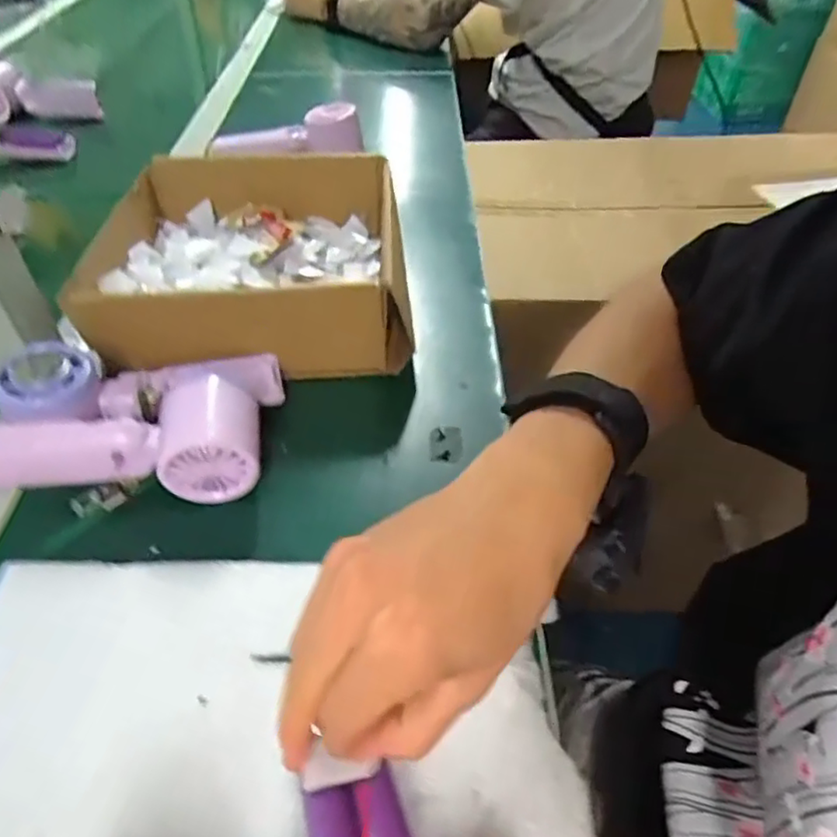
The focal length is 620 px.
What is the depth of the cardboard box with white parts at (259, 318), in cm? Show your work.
Endpoints: (58, 300), (408, 295)
Actual size ≈ 27.2 cm
Size in pixels = sqrt((408 - 58)^2 + (300 - 295)^2) = 350 px
Distance = focal length * actual size / size in pixels = 620 * 27.2 / 350 = 48.2 cm
